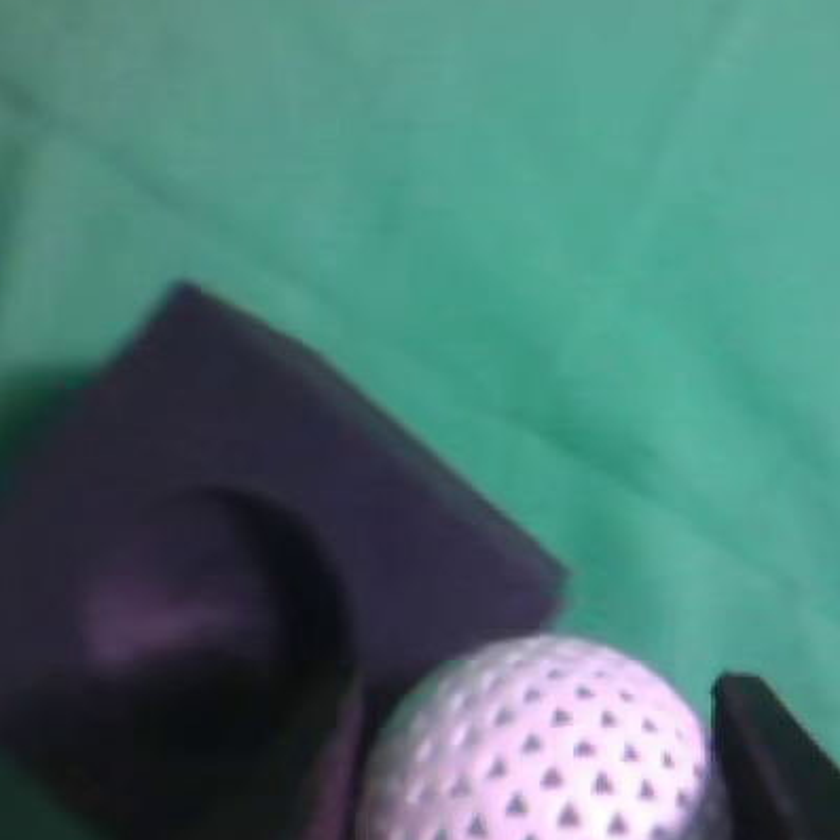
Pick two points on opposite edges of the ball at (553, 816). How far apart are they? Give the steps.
Physical size ≈ 3.5 cm
Edges: (358, 816), (726, 816)
Apparent size = 726 − 358 = 368 px
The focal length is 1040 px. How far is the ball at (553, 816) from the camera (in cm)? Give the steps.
Depth = focal length × physical size ÷ apparent size = 1040 × 3.5 ÷ 368 = 9.9 cm
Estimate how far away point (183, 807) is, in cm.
16.9
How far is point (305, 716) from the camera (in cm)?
10.3
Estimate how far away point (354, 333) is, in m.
0.254
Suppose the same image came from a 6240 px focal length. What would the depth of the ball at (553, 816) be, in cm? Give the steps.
Depth = focal length × physical size ÷ apparent size = 6240 × 3.5 ÷ 368 = 59.3 cm
